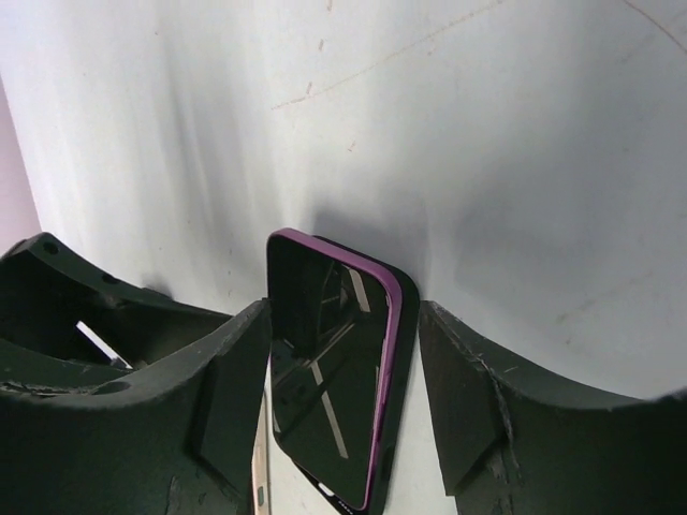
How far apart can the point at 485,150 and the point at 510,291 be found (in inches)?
1.93

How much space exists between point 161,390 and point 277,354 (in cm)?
15.5

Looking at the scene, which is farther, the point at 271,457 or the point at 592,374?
the point at 271,457

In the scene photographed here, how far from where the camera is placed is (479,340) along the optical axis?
0.10 metres

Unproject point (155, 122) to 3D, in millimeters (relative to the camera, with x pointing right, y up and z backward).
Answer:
(-146, 104, -315)

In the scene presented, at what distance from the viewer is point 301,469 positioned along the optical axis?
9.78 inches

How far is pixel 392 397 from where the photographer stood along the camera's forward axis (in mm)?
185

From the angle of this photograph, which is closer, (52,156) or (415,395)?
(415,395)

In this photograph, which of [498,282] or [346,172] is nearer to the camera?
[498,282]

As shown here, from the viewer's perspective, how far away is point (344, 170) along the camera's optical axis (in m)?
0.19

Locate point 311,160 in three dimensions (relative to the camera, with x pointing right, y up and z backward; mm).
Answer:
(-18, 48, -203)

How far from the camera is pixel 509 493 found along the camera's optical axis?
0.235ft

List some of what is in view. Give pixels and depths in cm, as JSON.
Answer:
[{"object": "phone", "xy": [327, 376], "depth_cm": 20.1}]

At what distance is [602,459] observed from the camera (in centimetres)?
4.8

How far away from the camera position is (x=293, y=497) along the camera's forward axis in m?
0.29

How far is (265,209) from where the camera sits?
0.785 ft

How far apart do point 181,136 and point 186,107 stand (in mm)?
22

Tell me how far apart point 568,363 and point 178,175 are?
0.28 m
